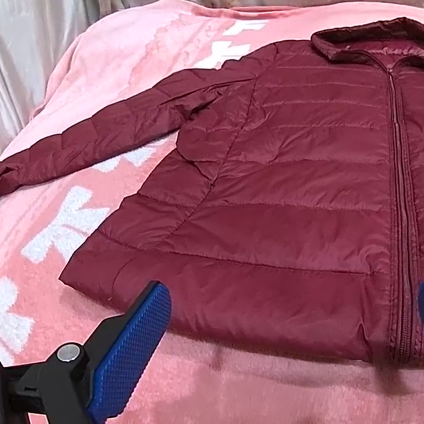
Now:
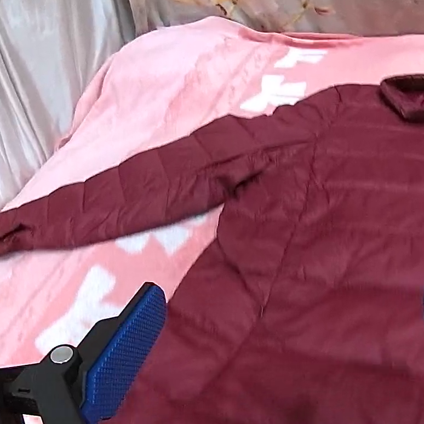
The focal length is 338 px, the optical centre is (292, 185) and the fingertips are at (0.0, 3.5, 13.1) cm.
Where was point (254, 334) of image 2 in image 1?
[205, 200]
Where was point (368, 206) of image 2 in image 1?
[296, 114]
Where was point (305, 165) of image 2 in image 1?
[247, 94]
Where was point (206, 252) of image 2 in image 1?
[167, 157]
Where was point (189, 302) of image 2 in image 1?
[154, 187]
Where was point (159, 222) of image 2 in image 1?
[128, 146]
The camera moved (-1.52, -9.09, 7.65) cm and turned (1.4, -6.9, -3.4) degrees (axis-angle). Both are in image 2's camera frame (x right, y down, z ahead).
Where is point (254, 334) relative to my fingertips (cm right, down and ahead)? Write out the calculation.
Same point in image 1: (205, 200)
Lens distortion: too large to triangulate
Depth ≈ 22.6 cm
Right of the camera ≈ -2.7 cm
Down from the camera ≈ 10.8 cm
Offset = (right, down, depth) - fingertips = (-2.7, 10.8, 22.6) - (0.0, 3.5, 13.1) = (-2.7, 7.3, 9.5) cm
Between the fingers? no
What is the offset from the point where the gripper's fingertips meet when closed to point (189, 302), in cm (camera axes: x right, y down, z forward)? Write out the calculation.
Same point in image 1: (154, 187)
Lens distortion: too large to triangulate
Depth ≈ 25.1 cm
Right of the camera ≈ -8.3 cm
Down from the camera ≈ 9.4 cm
Offset = (right, down, depth) - fingertips = (-8.3, 9.4, 25.1) - (0.0, 3.5, 13.1) = (-8.3, 5.9, 12.0) cm
Between the fingers? no
